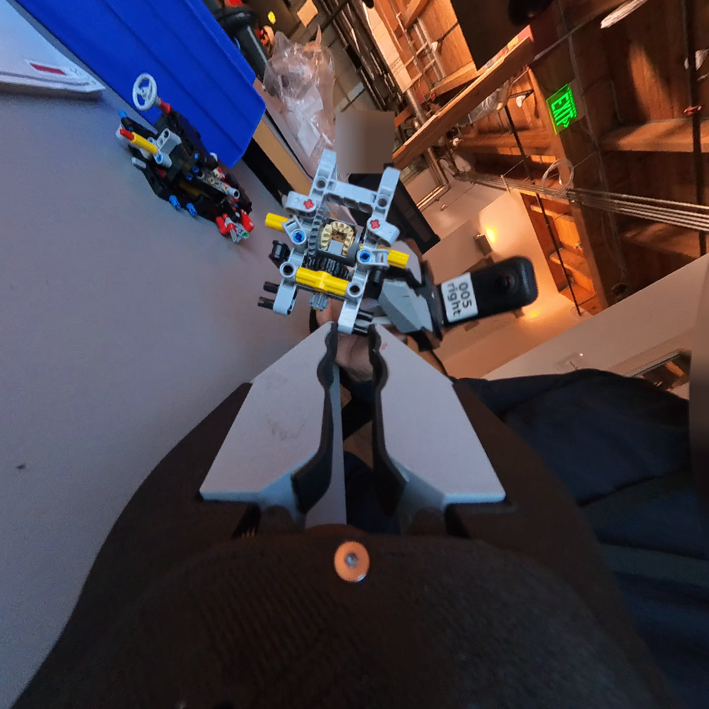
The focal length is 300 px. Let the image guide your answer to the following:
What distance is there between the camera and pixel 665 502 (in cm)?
22.4

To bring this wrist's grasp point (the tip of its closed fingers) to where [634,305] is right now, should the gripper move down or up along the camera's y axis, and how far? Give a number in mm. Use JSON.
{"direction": "up", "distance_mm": 415}

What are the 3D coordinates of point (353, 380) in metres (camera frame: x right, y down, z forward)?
(-0.002, 0.032, 0.366)

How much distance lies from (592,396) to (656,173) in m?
4.38

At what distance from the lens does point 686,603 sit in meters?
0.19

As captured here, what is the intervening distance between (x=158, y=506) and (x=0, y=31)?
322 mm

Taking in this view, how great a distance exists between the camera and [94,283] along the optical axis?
14.7 centimetres

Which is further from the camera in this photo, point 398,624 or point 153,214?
point 153,214

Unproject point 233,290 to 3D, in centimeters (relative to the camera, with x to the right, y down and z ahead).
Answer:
(-10.2, -5.4, 24.9)

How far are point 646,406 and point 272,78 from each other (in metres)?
0.78

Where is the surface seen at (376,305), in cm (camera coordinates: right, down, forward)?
(1.5, -3.2, 19.9)

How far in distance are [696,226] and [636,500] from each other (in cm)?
360.5

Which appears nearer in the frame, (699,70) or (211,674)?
(211,674)

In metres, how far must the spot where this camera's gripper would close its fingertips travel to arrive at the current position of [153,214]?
0.18

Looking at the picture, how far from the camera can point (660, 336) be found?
2.32 meters

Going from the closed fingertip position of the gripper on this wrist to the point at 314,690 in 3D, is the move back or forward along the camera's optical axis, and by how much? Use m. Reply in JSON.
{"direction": "back", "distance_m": 0.114}

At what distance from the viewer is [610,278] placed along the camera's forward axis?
4.07 meters

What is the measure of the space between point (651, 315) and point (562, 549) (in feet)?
11.22

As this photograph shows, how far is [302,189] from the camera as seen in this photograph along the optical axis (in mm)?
539

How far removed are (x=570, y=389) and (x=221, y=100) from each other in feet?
1.57

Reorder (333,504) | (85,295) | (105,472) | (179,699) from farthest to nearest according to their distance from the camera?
(333,504), (85,295), (105,472), (179,699)

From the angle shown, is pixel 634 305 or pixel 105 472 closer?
pixel 105 472

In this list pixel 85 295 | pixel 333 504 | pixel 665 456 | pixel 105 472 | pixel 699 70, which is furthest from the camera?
pixel 699 70

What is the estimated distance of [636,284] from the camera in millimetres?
3971

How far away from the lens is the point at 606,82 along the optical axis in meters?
2.99

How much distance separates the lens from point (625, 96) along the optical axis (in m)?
2.95

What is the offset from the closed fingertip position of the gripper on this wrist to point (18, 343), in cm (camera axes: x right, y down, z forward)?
(-12.2, 1.1, -4.4)
